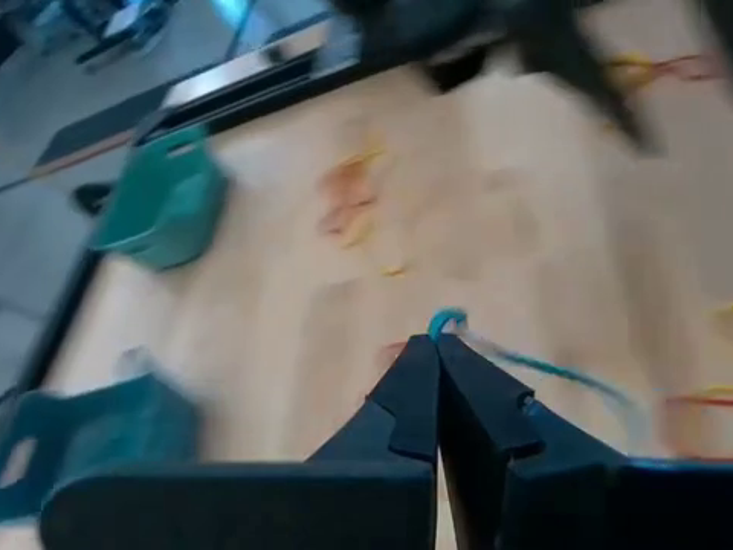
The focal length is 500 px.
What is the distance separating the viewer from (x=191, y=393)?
40.7 cm

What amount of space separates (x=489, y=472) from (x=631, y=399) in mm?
234

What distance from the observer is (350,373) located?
34.8 centimetres

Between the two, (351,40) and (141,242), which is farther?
(351,40)

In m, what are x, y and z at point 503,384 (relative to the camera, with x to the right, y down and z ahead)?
(0.022, 0.018, 0.078)

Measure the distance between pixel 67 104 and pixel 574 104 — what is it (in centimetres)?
431.8

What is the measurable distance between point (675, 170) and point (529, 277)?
0.399ft

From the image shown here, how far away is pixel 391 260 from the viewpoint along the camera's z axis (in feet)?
1.28

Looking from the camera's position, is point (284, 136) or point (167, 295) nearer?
point (167, 295)

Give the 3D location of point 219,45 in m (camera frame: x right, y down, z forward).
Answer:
(-0.917, -1.435, 3.133)

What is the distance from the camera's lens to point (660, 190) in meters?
0.32

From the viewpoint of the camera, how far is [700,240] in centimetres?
28.8

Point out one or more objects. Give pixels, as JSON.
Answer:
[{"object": "blue rubber band", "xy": [536, 364]}]

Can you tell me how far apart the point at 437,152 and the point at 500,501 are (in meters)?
0.40

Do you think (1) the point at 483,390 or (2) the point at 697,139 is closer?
(1) the point at 483,390

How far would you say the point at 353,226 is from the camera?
432 mm

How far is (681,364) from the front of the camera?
256 millimetres

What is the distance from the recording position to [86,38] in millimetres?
3964
